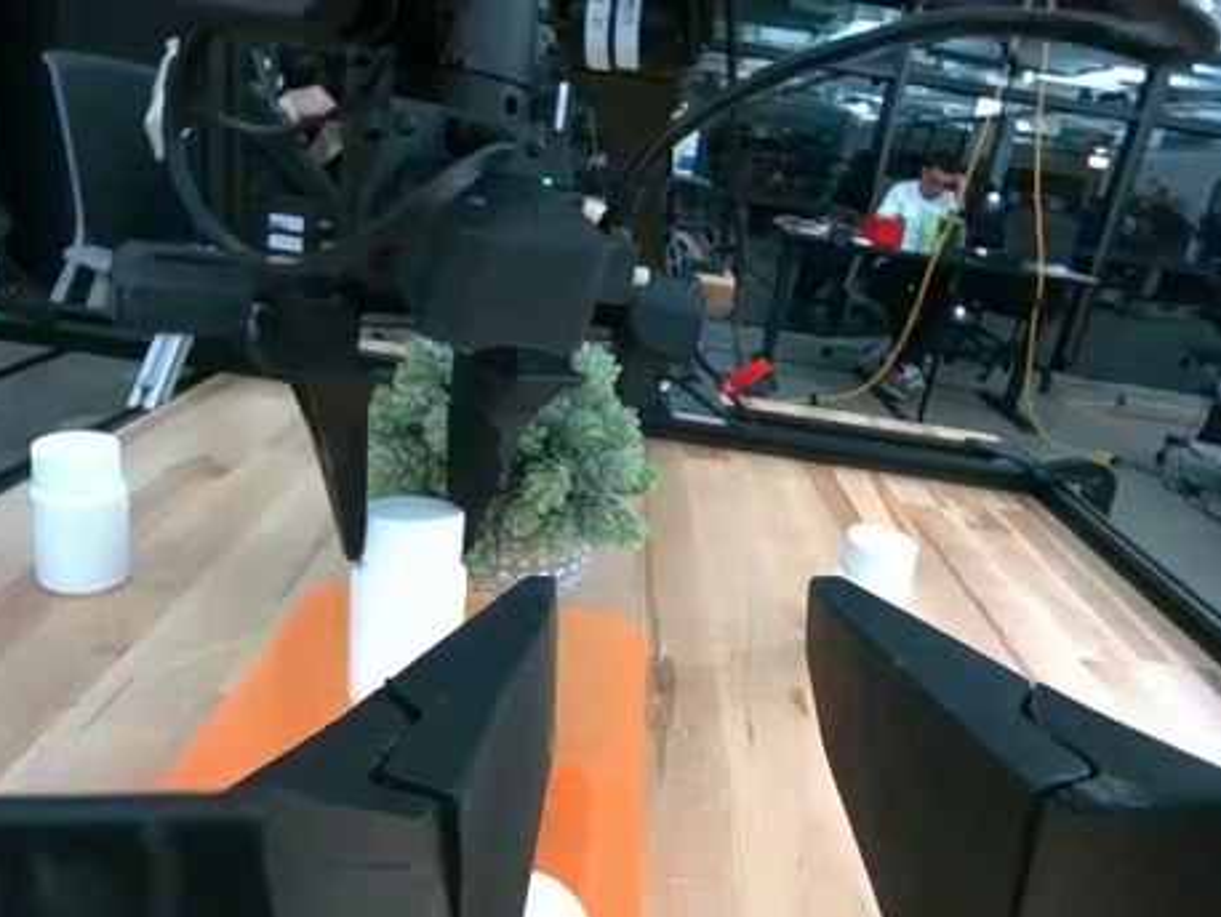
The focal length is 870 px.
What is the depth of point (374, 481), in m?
0.399
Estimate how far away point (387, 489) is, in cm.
39.8
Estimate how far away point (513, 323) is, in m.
0.228
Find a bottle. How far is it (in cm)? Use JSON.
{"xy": [81, 494], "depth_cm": 39.4}
